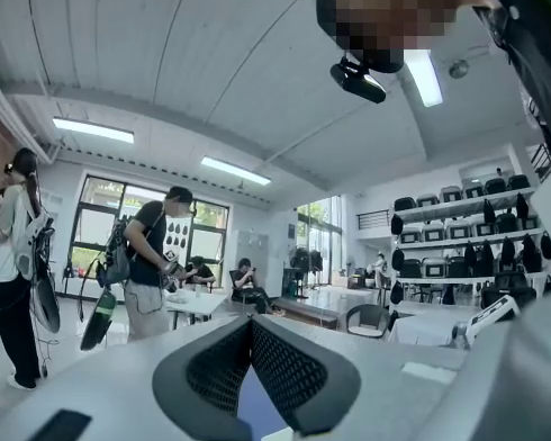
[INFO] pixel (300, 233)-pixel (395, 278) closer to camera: Pixel (395, 278).
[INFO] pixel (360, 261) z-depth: 7.37 metres.
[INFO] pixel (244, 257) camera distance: 3.81 metres.
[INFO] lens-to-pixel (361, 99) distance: 1.62 metres.
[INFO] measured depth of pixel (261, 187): 4.03 metres.
